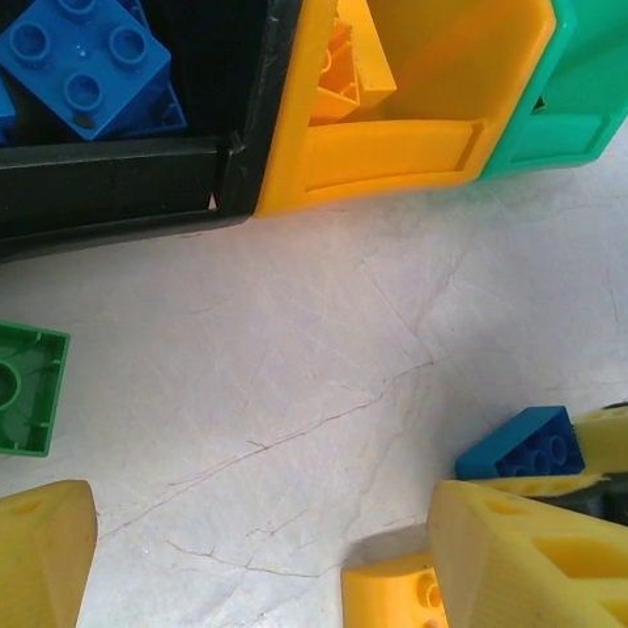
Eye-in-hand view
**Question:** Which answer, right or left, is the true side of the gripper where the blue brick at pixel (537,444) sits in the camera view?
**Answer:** right

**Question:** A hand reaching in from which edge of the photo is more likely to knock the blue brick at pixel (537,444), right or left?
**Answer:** right

